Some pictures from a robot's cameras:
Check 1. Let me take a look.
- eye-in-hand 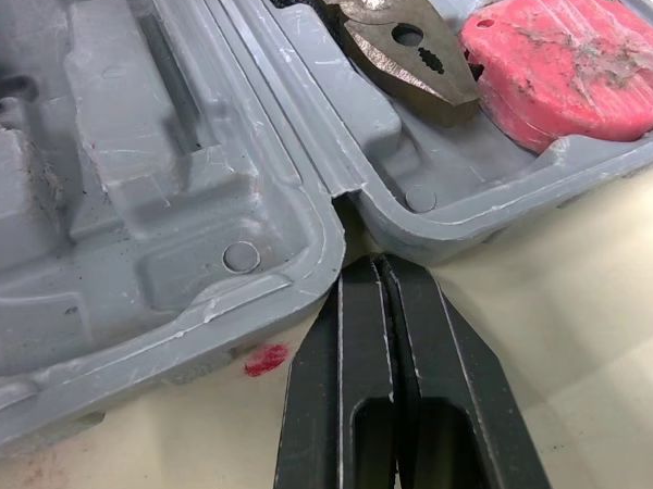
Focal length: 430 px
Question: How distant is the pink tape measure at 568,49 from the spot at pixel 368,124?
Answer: 62 millimetres

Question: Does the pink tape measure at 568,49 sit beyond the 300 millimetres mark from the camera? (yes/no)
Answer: no

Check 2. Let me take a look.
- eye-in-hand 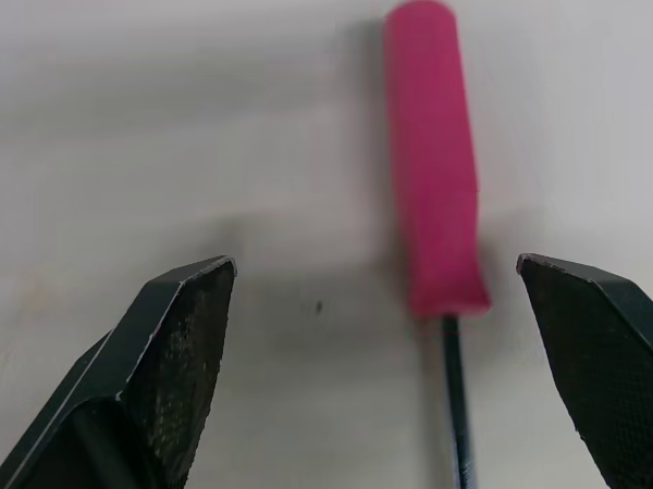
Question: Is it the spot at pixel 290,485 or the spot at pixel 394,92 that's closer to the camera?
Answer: the spot at pixel 290,485

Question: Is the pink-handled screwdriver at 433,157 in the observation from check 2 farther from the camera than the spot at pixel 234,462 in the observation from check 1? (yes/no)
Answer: yes

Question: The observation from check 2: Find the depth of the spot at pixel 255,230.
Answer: 114 millimetres

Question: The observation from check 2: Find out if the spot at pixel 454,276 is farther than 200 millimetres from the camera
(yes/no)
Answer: no

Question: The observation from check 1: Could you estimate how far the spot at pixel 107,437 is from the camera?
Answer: 84 millimetres

